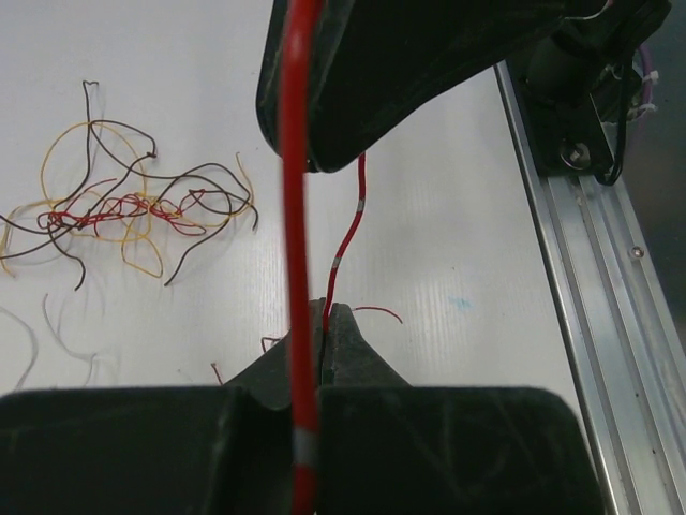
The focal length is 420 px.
camera depth of point (149, 92): 40 centimetres
range point (466, 20) to point (149, 92): 40 centimetres
point (466, 20) distance to camera: 7 centimetres
straight-line distance point (523, 131) to point (261, 347): 31 centimetres
point (145, 215) → point (524, 356) length: 33 centimetres
camera range to point (524, 356): 32 centimetres
distance from camera to point (523, 131): 39 centimetres
